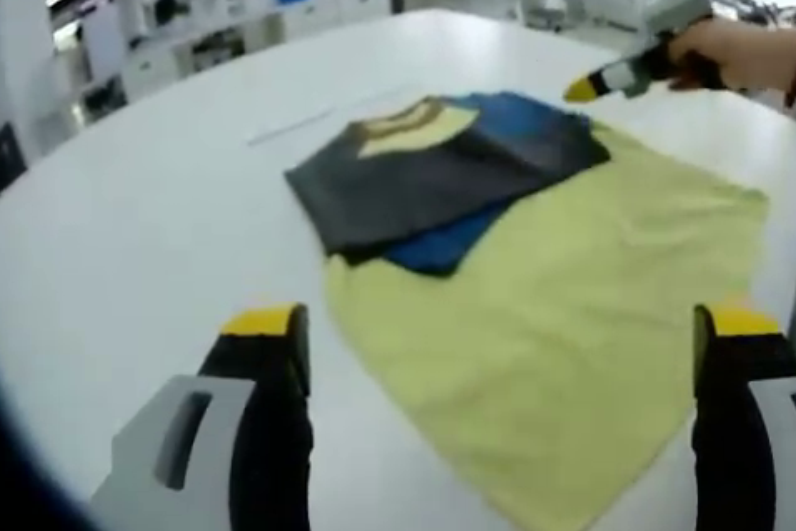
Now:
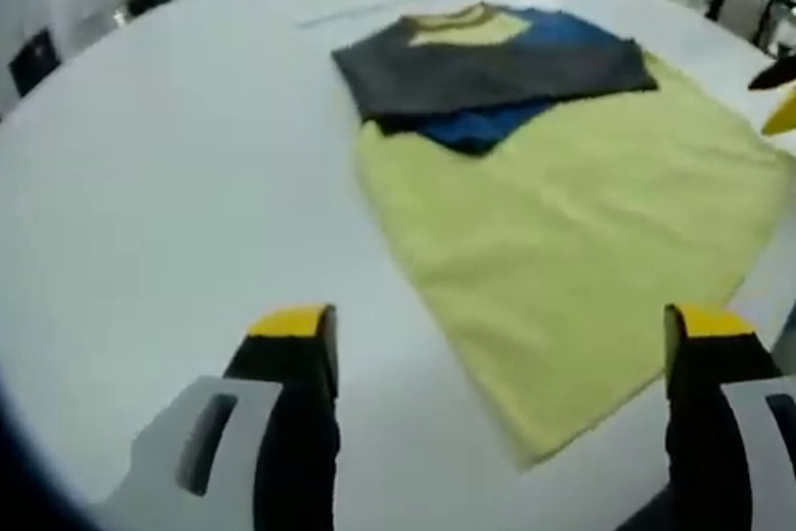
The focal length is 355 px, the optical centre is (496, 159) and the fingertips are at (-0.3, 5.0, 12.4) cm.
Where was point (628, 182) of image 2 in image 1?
[598, 274]
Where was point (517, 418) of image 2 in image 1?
[531, 516]
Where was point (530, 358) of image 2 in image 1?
[532, 467]
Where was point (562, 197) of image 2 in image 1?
[534, 306]
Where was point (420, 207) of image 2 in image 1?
[399, 343]
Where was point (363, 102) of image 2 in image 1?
[325, 232]
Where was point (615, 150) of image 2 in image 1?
[579, 243]
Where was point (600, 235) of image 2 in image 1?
[578, 338]
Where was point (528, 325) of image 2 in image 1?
[524, 441]
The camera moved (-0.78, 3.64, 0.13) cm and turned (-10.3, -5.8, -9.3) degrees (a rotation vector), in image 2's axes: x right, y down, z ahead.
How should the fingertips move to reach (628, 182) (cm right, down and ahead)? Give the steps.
Match in image 1: (598, 274)
Lens distortion: too large to triangulate
Depth ~ 24.0 cm
Right of the camera ~ 9.4 cm
Down from the camera ~ 1.7 cm
Offset = (right, down, depth) - fingertips = (9.4, 1.7, 24.0) - (-0.3, 5.0, 12.4) = (9.7, -3.3, 11.6) cm
Between the fingers? no
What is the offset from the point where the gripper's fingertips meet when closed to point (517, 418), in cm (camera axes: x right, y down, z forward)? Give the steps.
Match in image 1: (531, 516)
Lens distortion: too large to triangulate
Depth ~ 12.6 cm
Right of the camera ~ 0.9 cm
Down from the camera ~ 11.5 cm
Offset = (right, down, depth) - fingertips = (0.9, 11.5, 12.6) - (-0.3, 5.0, 12.4) = (1.2, 6.5, 0.2) cm
Between the fingers? no
